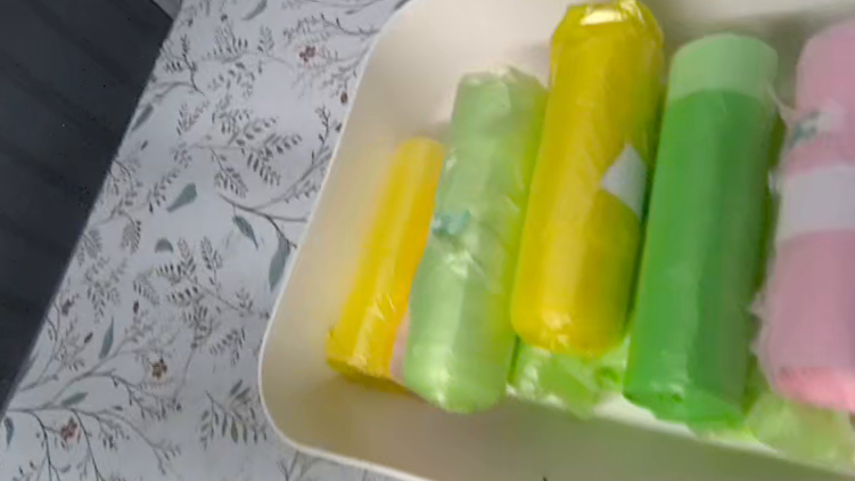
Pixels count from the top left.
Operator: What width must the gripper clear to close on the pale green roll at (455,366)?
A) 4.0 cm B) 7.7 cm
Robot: A
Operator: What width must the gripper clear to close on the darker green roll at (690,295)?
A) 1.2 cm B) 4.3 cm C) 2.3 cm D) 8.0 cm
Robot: B
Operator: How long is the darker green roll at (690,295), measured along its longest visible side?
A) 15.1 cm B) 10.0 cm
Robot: A
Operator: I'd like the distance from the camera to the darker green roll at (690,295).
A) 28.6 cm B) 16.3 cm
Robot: A
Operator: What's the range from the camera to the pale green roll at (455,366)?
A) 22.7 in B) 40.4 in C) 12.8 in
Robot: C
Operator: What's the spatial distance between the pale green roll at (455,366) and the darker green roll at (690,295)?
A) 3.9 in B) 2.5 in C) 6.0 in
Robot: A
